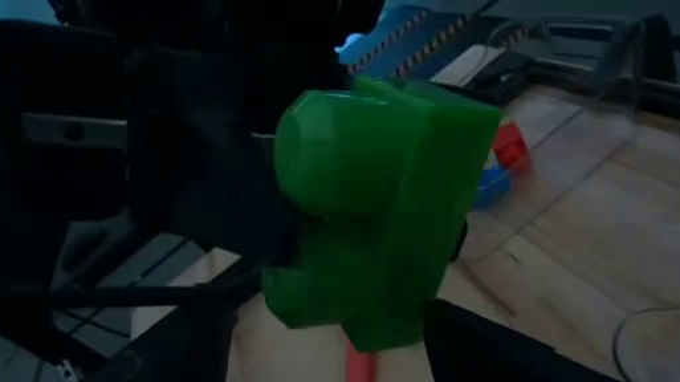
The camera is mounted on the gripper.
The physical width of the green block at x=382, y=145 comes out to 4.3 cm.
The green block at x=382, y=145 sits 8.3 cm from the camera.
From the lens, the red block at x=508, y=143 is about 46.6 cm away.
